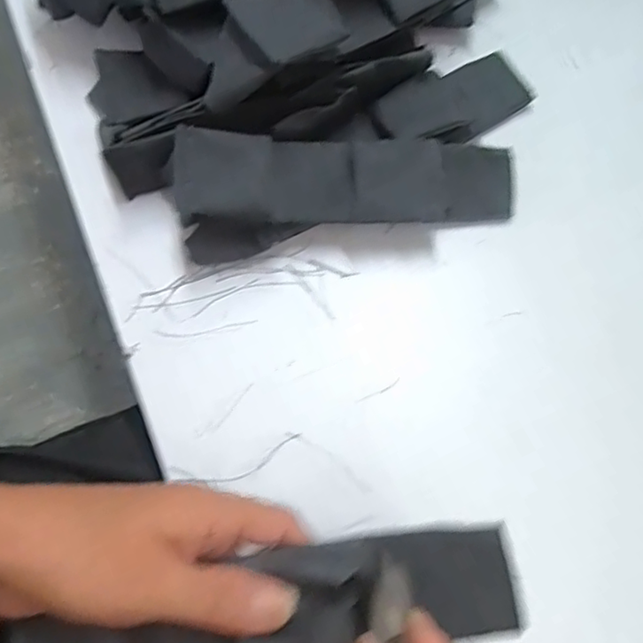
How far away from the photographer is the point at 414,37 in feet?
1.283

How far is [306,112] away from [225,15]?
0.066 m

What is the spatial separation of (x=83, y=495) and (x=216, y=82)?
0.223 metres

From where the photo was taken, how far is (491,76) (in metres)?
0.403

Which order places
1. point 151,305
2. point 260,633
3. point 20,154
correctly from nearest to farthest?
1. point 260,633
2. point 151,305
3. point 20,154

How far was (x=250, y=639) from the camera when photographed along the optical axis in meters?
0.227

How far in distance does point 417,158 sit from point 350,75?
6.0 centimetres

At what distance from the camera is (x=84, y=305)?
1.197 meters

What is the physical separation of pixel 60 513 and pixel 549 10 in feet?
1.459

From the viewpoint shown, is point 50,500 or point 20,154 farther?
point 20,154

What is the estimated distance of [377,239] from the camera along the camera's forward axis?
1.240ft

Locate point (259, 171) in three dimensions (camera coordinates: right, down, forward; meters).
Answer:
(-0.033, -0.080, 0.336)

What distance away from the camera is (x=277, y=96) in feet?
1.149

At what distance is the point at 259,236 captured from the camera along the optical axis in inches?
14.01

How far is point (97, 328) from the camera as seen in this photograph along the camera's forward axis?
1183 millimetres

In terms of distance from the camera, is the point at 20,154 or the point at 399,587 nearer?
the point at 399,587

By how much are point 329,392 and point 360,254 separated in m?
0.085

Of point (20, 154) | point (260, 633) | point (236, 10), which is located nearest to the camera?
point (260, 633)

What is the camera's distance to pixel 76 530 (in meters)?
0.219

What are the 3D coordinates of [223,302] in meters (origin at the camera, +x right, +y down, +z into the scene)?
(-0.057, -0.011, 0.367)

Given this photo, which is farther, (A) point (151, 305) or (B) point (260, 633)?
(A) point (151, 305)

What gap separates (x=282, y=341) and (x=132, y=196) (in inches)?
5.11

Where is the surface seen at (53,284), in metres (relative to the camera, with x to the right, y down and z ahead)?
(-0.519, -0.071, 1.223)
